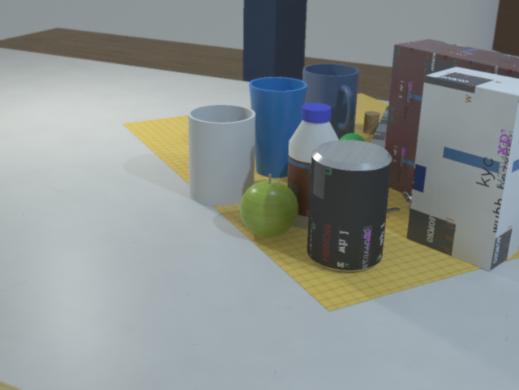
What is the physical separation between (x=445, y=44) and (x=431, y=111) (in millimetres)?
174

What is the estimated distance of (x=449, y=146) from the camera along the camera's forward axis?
663 mm

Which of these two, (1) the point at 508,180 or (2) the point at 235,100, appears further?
(2) the point at 235,100

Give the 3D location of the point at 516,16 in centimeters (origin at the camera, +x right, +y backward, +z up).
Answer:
(212.8, -577.0, 147.1)

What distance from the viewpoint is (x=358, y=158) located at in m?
0.632

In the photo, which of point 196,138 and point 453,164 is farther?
point 196,138

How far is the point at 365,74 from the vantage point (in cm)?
518.5

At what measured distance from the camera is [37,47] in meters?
5.863

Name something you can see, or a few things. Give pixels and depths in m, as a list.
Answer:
- mug (220, 153): 0.774 m

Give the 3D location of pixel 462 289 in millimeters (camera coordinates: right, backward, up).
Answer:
(186, -638, -86)

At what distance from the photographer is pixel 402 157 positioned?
82.8cm

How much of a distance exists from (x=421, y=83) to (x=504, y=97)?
17.9 centimetres

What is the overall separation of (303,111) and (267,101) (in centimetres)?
12.8

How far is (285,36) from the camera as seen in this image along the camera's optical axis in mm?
3315

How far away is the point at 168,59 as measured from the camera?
552.1 centimetres

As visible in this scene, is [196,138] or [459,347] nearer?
[459,347]

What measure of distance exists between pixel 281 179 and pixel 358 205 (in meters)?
0.255

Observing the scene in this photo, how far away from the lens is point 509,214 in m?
0.661
